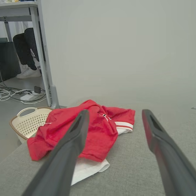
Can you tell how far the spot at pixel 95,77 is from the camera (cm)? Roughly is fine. I'd estimate 87cm.
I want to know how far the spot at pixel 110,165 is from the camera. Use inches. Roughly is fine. The depth is 9in.
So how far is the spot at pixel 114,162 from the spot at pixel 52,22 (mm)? 871mm or so.
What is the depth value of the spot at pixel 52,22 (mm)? Somewhere near 839mm.
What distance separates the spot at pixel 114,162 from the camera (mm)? Estimated at 245mm.
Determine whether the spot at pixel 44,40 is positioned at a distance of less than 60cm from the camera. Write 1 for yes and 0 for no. 0
